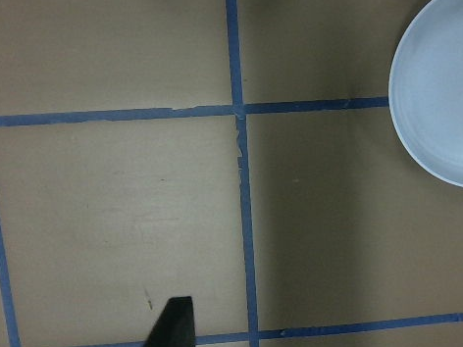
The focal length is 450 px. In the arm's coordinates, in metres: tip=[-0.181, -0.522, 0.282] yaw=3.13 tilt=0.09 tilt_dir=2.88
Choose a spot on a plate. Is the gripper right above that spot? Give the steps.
Plate: pixel (456, 71)
Spot straight below the gripper: (285, 160)
Error right in the image ≈ 0.169 m
Error up in the image ≈ 0.084 m
Image right, in the arm's axes = (cos(yaw), sin(yaw)) = (cos(3.13), sin(3.13)) = (-1.000, 0.012)
Image up, in the arm's axes = (-sin(yaw), cos(yaw)) = (-0.012, -1.000)
Move = error right × image right + error up × image up = 0.169 × (-1.000, 0.012) + 0.084 × (-0.012, -1.000) = (-0.170, -0.082) m
Goal = tip + move = (-0.181, -0.522) + (-0.170, -0.082) = (-0.351, -0.604) m
Length of the move = √((-0.170)² + (-0.082)²) = 0.189 m
Lined up (within 0.02 m)? 0.189 ≥ 0.02, so no
